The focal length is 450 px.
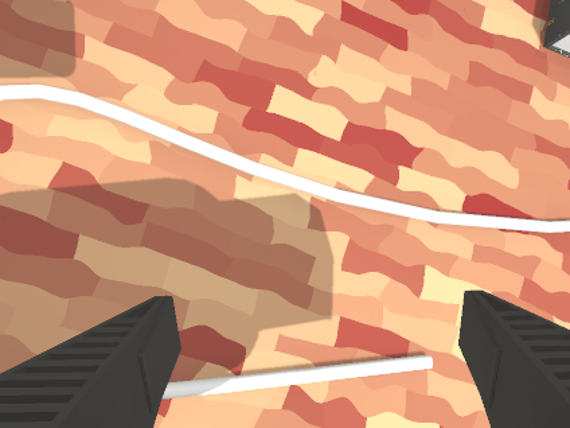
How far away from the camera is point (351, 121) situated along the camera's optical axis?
184mm

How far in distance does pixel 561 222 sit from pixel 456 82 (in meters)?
0.077

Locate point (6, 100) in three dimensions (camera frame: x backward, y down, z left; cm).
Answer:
(-16.1, -4.0, 9.6)

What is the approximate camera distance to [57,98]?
16.0 centimetres

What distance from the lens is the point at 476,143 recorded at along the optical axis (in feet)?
0.637

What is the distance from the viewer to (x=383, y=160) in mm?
185

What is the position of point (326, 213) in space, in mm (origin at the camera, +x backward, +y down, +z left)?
(-178, 0, -16)

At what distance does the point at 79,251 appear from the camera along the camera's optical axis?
6.32 inches

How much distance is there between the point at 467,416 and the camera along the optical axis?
0.589ft

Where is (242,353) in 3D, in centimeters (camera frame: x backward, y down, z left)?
(-16.7, 5.0, 1.5)

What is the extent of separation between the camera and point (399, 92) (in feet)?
0.623

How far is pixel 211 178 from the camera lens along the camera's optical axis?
17.1cm

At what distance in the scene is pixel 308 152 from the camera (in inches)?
7.06
